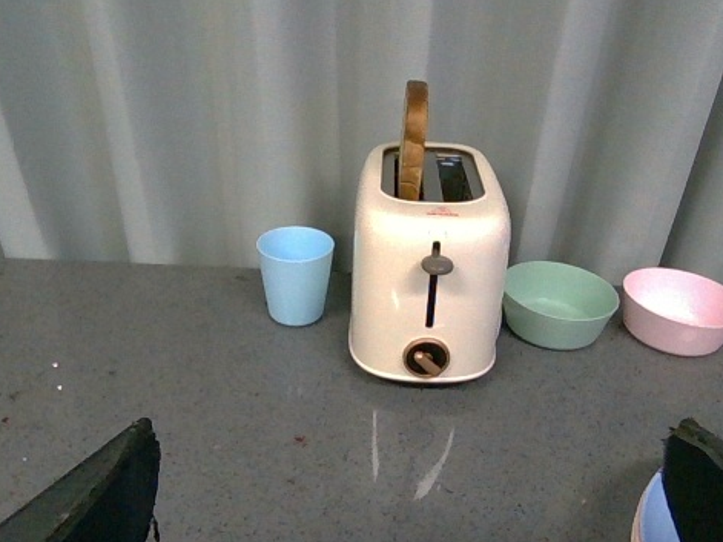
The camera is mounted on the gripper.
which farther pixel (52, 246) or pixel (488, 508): pixel (52, 246)
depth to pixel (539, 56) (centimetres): 62.2
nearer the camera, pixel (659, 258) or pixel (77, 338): pixel (77, 338)
